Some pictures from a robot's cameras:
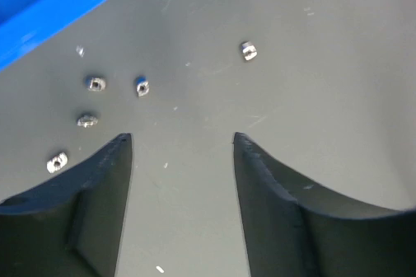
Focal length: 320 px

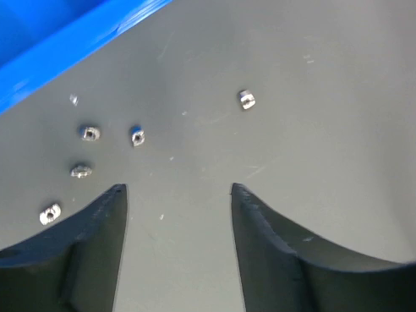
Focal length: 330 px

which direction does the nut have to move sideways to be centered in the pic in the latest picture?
Right

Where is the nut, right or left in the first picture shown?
Left

